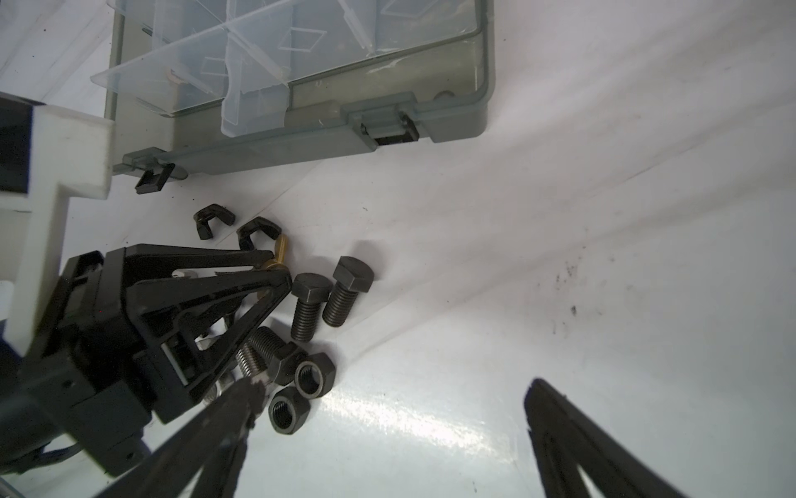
Prompt: If the arm jogs its gripper a bit to the left in the camera image, does that move it toward or away from the black nut @ x=288, y=408? Format: JSON
Response: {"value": "toward"}

Prompt: Quick one, camera's view: which side of the black nut @ x=288, y=408 is closer to the gripper, right or left? Format: JSON
Response: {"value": "right"}

